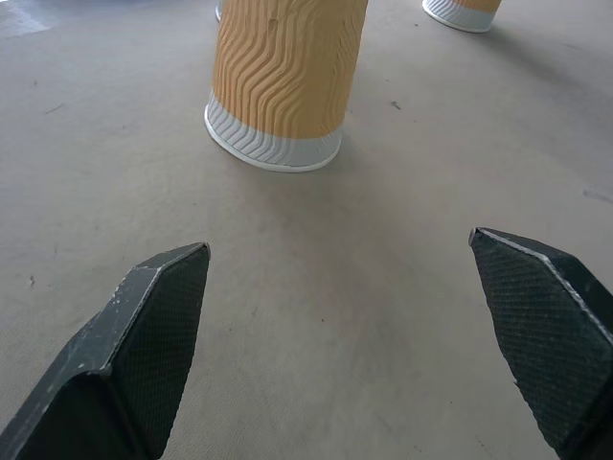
<question>If I'm looking through this camera, how far away is the spot at <7, 331>? Use m. No need to be exact.</question>
<answer>Somewhere near 0.11 metres.</answer>
<question>Distance from camera: which is greater, the spot at <353, 281> or the spot at <481, 41>?</question>
<answer>The more distant is the spot at <481, 41>.</answer>
<question>Pick the nearer of the spot at <137, 435> and the spot at <331, 119>.</question>
<answer>Pretty sure it's the spot at <137, 435>.</answer>
<question>Tell me the distance from the viewpoint to the spot at <354, 403>. Use m. No need to be exact.</question>
<answer>Close to 0.12 metres.</answer>
